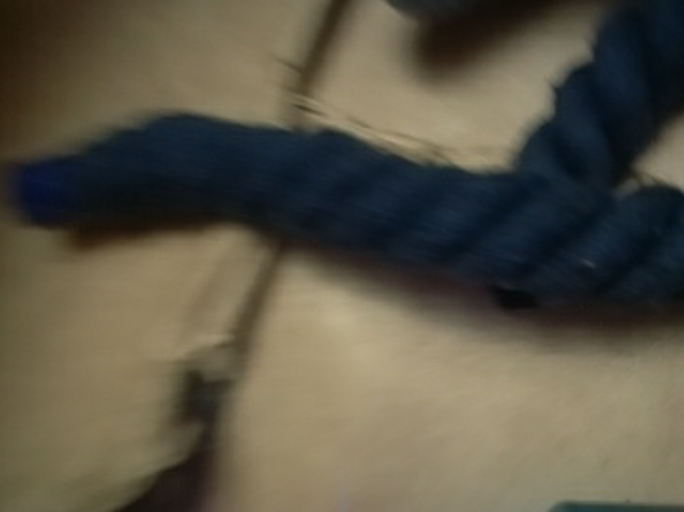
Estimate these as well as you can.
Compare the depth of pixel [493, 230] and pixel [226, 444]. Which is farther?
pixel [226, 444]
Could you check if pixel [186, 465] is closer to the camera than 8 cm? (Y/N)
N
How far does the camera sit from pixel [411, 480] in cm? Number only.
10.4
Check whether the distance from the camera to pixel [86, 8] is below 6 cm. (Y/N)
N
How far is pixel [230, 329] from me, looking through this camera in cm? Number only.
11.2
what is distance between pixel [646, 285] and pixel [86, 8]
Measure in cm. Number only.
12.3
